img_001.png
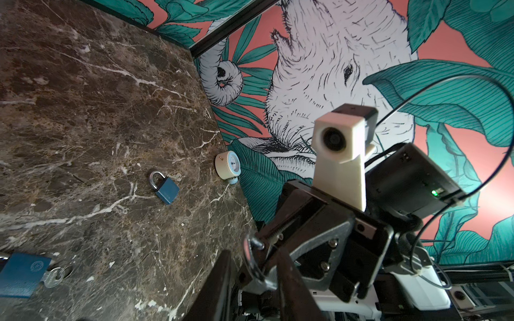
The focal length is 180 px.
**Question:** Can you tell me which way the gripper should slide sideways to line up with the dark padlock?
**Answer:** left

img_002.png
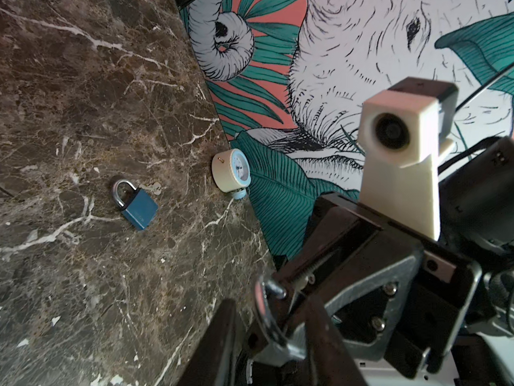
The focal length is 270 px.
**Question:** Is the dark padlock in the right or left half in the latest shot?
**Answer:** left

